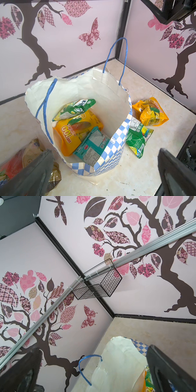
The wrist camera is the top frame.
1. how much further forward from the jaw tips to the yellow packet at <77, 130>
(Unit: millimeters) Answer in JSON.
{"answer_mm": 279}
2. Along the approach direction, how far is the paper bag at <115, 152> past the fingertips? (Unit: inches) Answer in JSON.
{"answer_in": 3.6}
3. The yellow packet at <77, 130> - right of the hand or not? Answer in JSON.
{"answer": false}
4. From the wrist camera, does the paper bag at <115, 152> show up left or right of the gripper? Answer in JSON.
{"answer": "right"}
